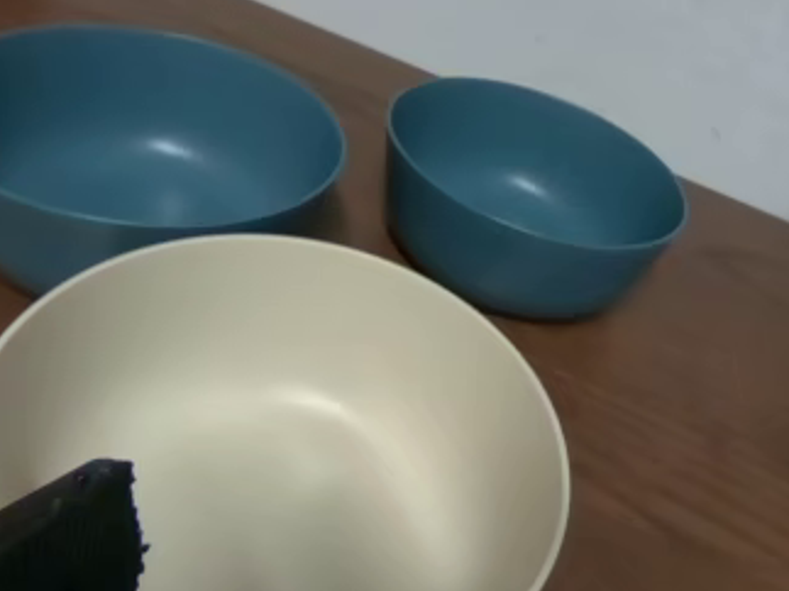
The gripper tips — how far from the dark blue bowl @ 536,203?
Options: 175.3cm | 83.7cm | 40.0cm
40.0cm
